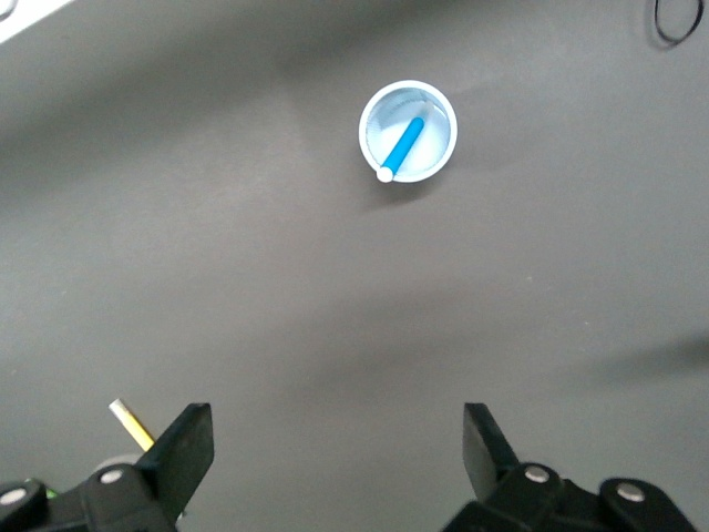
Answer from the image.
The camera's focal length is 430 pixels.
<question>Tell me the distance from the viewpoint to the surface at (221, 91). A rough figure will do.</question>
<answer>~52cm</answer>
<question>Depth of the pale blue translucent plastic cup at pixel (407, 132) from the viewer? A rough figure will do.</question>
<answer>~43cm</answer>
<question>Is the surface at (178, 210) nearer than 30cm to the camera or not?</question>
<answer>No</answer>
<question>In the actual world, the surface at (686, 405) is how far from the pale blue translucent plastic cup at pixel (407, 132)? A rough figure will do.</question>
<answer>~46cm</answer>
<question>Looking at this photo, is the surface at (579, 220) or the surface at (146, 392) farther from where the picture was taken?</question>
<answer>The surface at (146, 392)</answer>
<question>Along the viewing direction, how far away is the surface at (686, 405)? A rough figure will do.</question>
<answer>~51cm</answer>
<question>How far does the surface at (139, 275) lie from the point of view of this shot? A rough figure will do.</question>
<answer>~61cm</answer>
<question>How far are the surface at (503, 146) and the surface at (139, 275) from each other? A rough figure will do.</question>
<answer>~51cm</answer>
